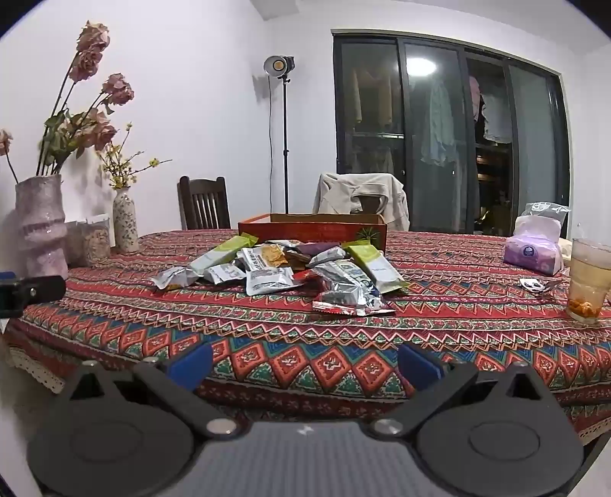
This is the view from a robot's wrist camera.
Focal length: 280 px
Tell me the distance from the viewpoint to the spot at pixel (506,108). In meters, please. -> about 2.134 m
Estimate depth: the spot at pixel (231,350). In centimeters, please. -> about 25.2 cm
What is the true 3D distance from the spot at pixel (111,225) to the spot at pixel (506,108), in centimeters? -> about 358.0 cm
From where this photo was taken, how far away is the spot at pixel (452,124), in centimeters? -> about 207.4 cm
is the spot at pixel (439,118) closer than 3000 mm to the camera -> yes
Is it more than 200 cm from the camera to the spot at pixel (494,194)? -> yes
